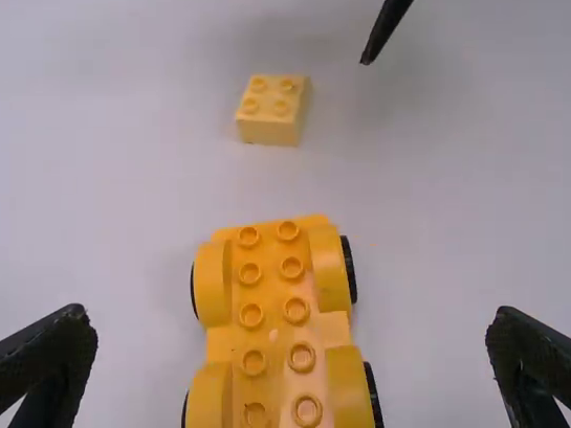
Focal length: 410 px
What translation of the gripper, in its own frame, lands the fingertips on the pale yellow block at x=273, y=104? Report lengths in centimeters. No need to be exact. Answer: I'd say 1 centimetre left, 2 centimetres up and 14 centimetres forward.
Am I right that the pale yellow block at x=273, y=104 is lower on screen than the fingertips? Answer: No.
